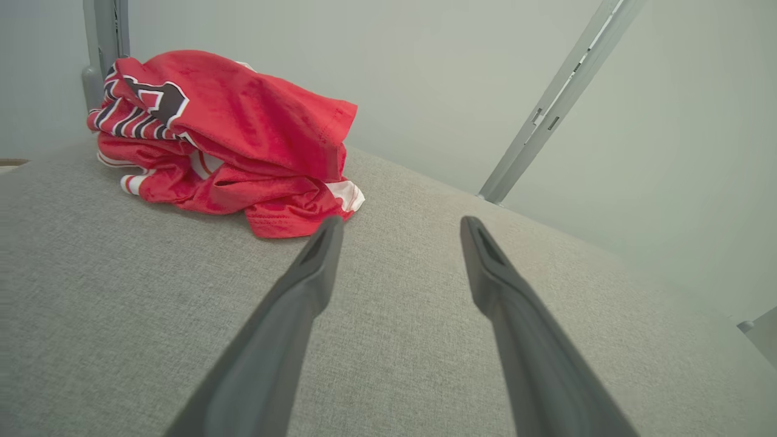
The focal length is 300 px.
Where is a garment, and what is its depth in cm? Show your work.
Position in the image: (230, 135)
Opposite edges: (208, 213), (253, 71)
Size in pixels = √((253 − 208)² + (213 − 71)²) = 149 px
True size ≈ 12.1 cm
Distance from the camera = focal length × true size ÷ size in pixels = 300 × 12.1 ÷ 149 = 24.4 cm
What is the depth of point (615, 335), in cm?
33.0
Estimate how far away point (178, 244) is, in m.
0.23
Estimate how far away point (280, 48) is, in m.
0.66
